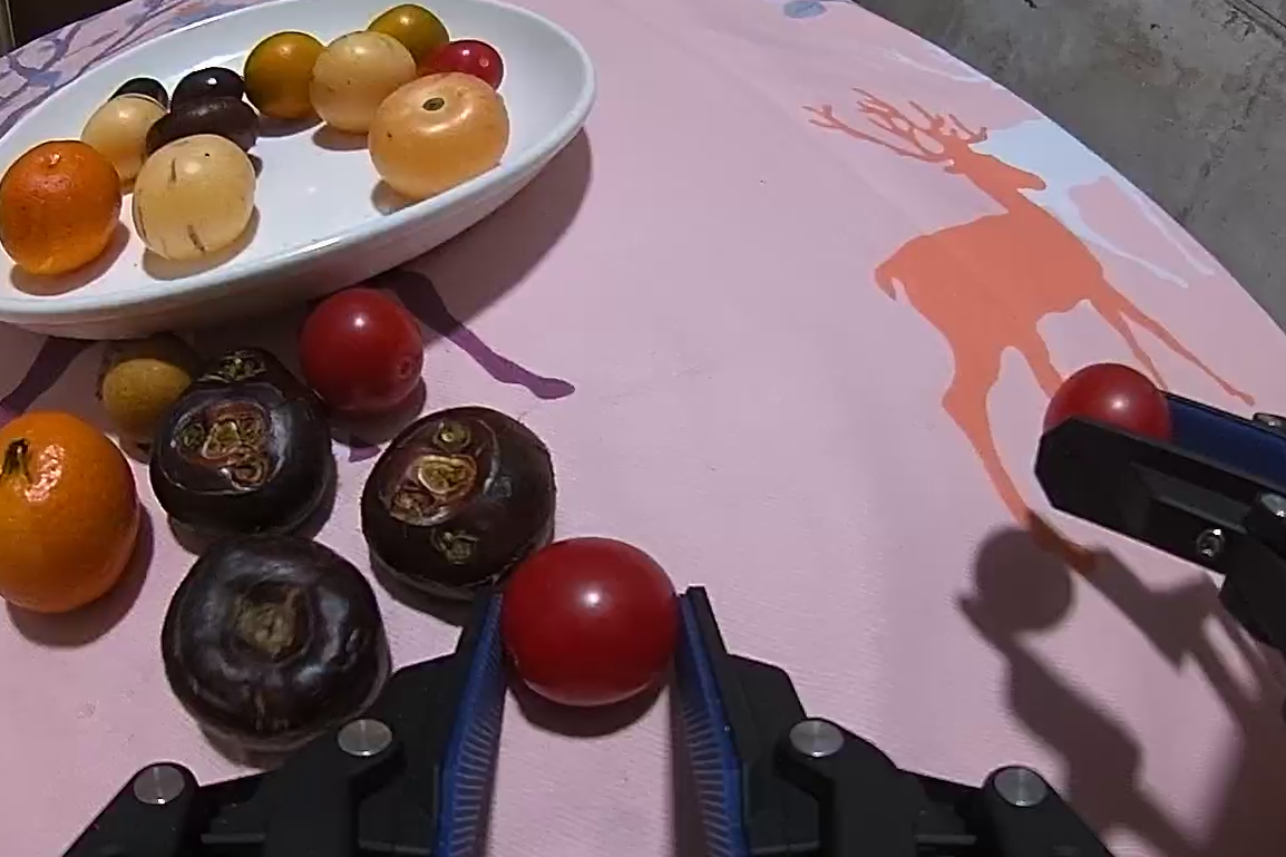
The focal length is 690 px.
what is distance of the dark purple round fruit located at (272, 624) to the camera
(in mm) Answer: 108 millimeters
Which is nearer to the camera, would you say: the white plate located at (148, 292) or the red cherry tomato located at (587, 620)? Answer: the red cherry tomato
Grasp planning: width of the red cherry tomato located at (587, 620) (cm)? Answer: 3.0 centimeters
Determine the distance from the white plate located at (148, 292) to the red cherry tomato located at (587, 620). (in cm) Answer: 12.0 centimeters
